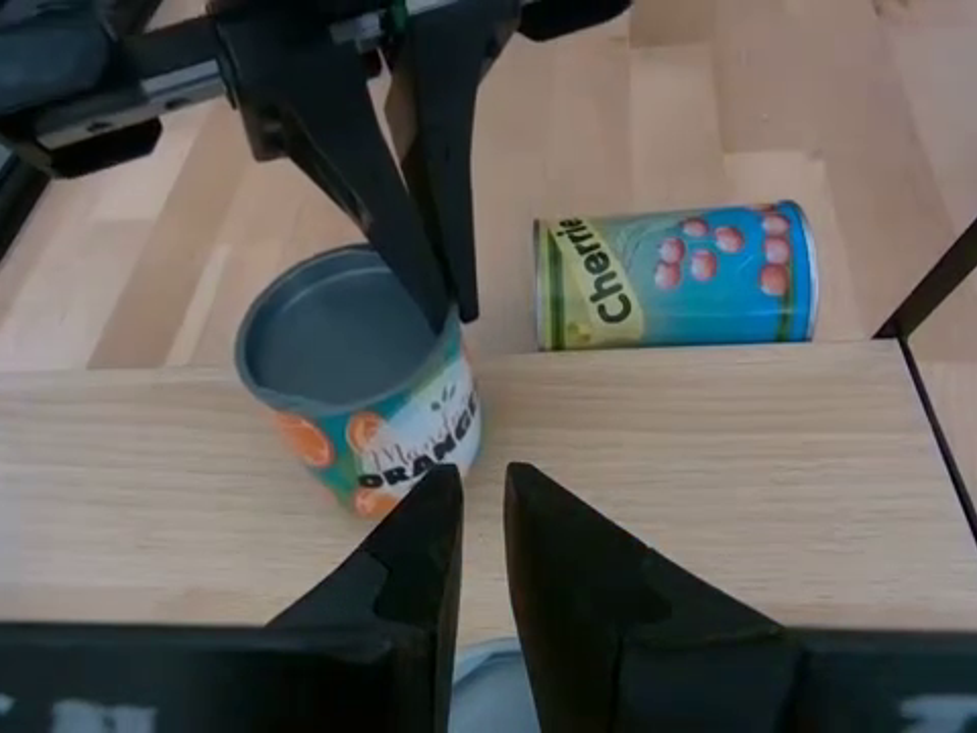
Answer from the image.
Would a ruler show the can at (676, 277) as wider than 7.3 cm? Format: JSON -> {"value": false}
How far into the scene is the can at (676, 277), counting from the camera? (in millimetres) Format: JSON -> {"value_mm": 239}
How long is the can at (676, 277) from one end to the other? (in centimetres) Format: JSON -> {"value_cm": 9.7}
